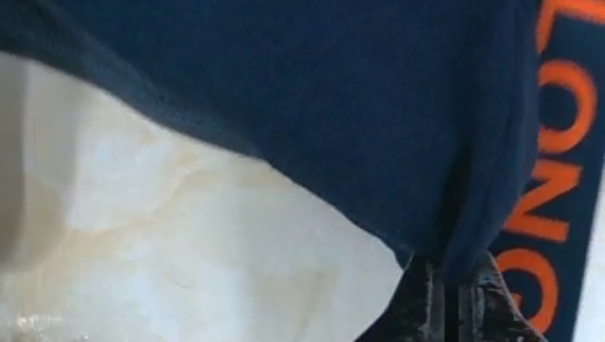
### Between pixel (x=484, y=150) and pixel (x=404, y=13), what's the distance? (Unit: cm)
3.6

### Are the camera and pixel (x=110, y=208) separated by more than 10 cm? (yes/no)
yes

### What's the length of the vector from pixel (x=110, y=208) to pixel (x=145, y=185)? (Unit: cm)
1.0

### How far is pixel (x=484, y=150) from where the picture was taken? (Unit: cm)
15.5

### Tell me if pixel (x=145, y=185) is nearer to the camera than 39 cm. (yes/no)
yes

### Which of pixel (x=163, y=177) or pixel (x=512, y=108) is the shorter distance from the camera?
pixel (x=512, y=108)

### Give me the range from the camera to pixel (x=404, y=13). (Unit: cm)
16.7

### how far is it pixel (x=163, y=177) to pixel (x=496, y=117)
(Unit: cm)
8.6

